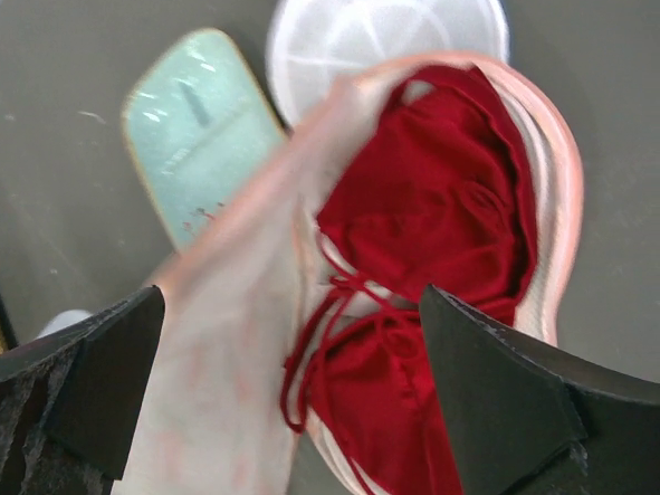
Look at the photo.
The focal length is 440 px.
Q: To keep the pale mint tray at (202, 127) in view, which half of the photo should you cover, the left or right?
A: right
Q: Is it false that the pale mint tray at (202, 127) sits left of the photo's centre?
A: no
